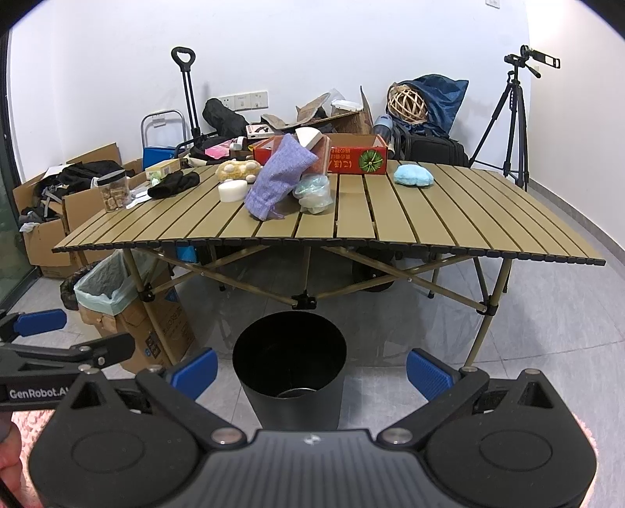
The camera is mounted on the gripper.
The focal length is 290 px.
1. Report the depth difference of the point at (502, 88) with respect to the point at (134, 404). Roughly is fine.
The difference in camera distance, the point at (502, 88) minus the point at (134, 404), is 94 cm.
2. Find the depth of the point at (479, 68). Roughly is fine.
The range from the camera to the point at (479, 68) is 99 cm.
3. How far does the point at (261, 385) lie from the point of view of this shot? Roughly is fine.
Along the camera's viewing axis, the point at (261, 385) is 65 cm out.
